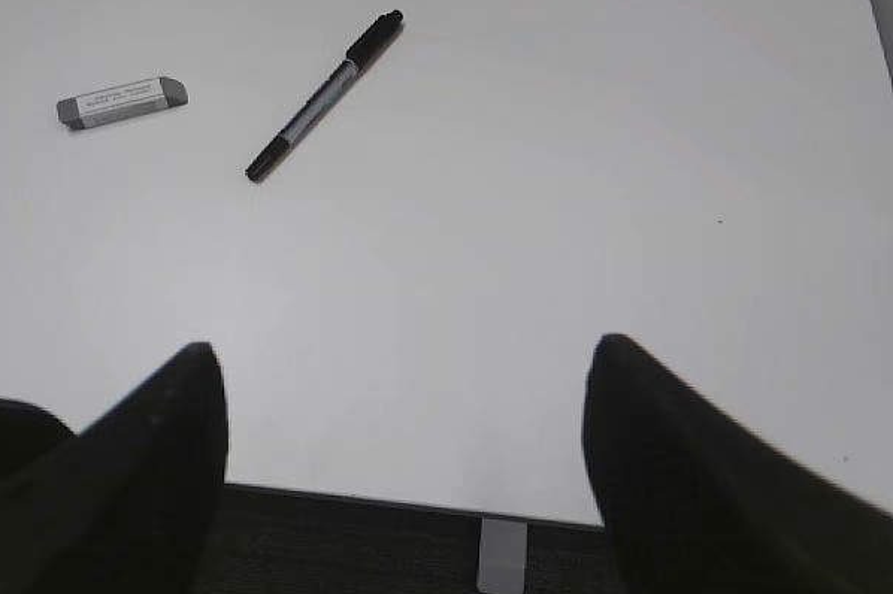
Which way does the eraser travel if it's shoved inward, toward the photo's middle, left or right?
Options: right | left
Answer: right
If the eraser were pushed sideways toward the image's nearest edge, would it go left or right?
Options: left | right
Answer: left
